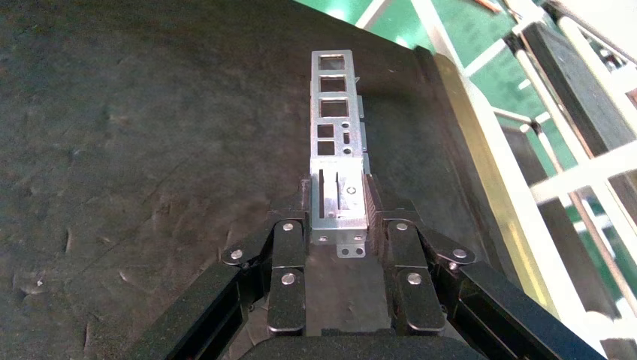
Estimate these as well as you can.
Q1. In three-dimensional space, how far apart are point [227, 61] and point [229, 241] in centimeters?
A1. 12.1

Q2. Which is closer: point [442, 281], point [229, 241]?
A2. point [442, 281]

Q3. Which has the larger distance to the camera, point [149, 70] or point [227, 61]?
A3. point [227, 61]

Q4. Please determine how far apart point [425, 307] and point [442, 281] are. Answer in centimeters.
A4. 2.6

